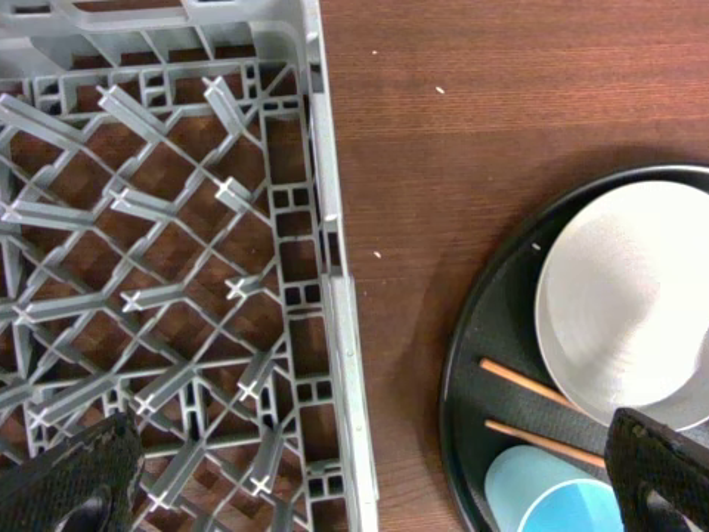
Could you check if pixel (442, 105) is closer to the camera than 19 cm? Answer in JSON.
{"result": false}
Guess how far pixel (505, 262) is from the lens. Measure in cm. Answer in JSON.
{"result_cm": 35.0}
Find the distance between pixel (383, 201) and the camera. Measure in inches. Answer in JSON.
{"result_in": 13.9}
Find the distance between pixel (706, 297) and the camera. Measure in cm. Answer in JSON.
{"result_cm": 35.8}
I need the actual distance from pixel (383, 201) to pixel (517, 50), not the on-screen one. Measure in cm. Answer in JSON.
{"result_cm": 15.6}
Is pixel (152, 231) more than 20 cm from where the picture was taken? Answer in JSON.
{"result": true}
